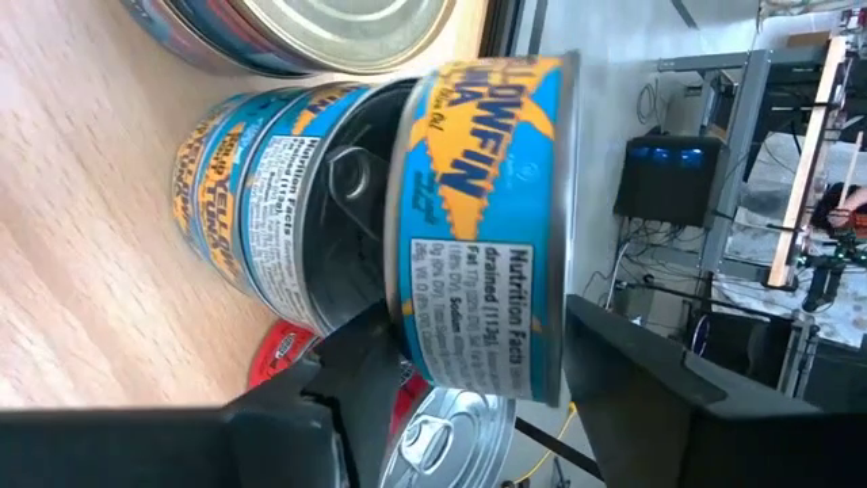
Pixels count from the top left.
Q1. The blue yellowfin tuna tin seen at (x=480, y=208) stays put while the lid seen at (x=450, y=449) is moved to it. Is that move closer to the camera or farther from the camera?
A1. closer

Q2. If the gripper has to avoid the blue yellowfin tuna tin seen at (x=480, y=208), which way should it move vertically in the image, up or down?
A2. down

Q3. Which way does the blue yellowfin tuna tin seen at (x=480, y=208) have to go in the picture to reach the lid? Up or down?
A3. down

